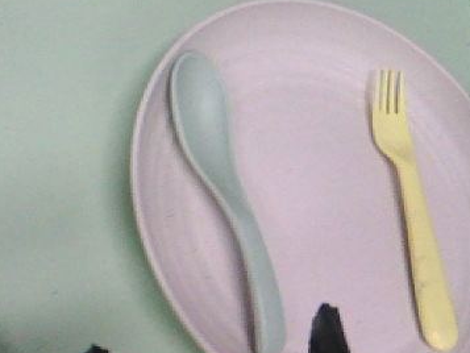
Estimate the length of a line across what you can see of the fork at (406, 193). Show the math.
Physical size ≈ 16.2 cm
Opposite edges: (380, 71), (441, 349)
Size in pixels = √((441 − 380)² + (349 − 71)²) = 285 px
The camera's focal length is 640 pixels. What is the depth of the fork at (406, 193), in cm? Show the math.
Depth = focal length × physical size / size in pixels = 640 × 16.2 / 285 = 36.4 cm
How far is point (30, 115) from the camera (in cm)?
28.5
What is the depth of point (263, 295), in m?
0.288
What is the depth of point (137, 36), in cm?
31.8
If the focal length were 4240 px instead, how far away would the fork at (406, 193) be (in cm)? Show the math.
Depth = focal length × physical size / size in pixels = 4240 × 16.2 / 285 = 241.0 cm
